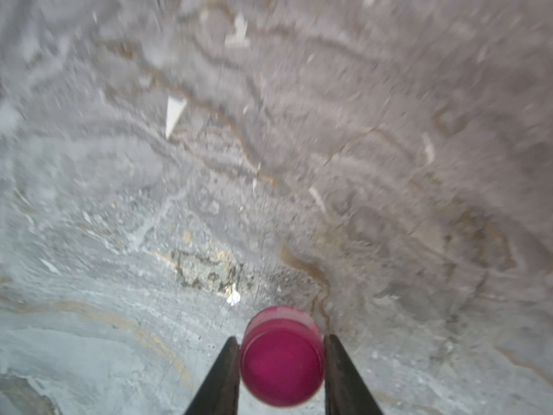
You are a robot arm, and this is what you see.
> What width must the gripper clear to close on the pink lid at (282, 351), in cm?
The pink lid at (282, 351) measures 2.9 cm across.
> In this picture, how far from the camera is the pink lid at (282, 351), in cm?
From the lens, the pink lid at (282, 351) is about 8.3 cm away.
